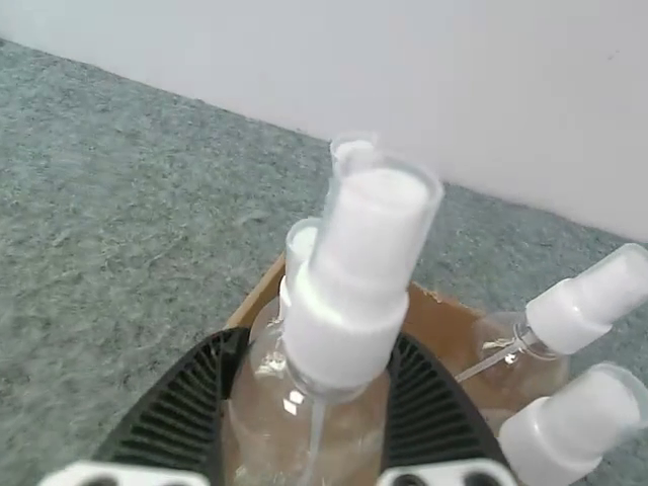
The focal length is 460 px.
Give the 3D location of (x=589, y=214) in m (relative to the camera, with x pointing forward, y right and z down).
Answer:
(0.465, 0.260, -0.030)

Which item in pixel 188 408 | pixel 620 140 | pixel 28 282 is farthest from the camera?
pixel 620 140

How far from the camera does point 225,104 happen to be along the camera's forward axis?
19.38 inches

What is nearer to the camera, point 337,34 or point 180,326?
point 180,326

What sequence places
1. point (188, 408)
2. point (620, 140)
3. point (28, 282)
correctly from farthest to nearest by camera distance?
point (620, 140) → point (28, 282) → point (188, 408)

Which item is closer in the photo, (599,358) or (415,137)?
(599,358)

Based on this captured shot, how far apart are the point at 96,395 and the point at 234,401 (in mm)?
192

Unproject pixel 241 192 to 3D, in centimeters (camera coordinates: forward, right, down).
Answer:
(40.9, -8.2, -4.6)

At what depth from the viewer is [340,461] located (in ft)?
0.396

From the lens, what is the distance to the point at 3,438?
23.9cm

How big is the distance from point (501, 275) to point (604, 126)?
0.522ft

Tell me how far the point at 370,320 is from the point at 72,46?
0.531 m

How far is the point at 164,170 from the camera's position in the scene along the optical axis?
408mm

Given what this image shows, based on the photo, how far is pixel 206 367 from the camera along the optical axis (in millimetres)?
111

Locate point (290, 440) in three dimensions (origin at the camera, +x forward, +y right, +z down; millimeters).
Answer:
(118, -11, 51)

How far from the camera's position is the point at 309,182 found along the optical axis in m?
0.435

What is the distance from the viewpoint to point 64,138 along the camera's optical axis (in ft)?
1.339

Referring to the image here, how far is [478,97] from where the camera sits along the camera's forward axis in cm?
41.4

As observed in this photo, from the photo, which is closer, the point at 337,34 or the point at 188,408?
the point at 188,408

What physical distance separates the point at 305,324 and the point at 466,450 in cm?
4.0

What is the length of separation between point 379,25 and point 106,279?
0.299 meters

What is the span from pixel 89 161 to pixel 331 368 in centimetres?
37.2

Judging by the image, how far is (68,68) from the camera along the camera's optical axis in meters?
0.480
